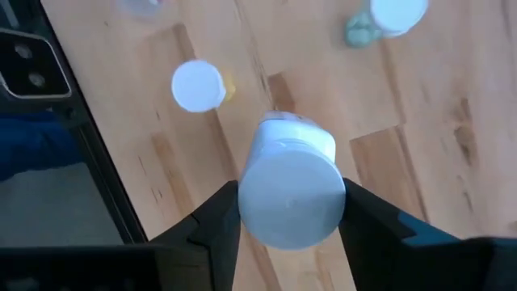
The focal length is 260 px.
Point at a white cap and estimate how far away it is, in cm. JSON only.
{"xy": [292, 190], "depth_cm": 8.9}
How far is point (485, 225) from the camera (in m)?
0.21
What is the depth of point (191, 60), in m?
0.19
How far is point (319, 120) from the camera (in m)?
0.20
